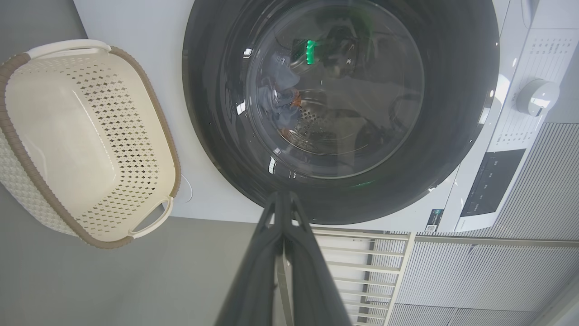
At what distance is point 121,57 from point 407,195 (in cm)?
51.3

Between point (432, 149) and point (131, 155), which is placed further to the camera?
point (131, 155)

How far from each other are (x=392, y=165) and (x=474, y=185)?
16.3cm

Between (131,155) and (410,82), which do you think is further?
(131,155)

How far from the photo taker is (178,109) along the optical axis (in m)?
0.409

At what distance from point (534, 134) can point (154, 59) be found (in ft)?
2.104

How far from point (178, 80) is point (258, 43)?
0.520 feet

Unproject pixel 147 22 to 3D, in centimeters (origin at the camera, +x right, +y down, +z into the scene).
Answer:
(-22.9, -22.2, 34.3)

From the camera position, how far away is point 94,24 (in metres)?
0.358

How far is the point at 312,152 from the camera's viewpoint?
0.425m

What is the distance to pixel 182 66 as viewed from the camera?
339 mm

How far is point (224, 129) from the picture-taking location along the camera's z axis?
14.81 inches

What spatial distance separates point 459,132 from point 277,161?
0.290 meters

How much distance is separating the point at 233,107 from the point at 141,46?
0.189 m

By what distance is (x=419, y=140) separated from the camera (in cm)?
34.3

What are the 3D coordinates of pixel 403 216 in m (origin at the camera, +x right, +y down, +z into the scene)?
(0.231, 0.117, 0.440)

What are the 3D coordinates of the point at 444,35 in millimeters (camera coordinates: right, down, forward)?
(197, -157, 269)

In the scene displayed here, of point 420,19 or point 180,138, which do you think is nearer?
point 420,19

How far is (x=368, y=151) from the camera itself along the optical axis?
386mm

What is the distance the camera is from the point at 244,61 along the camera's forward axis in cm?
34.8

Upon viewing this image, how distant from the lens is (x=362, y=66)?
0.350 m
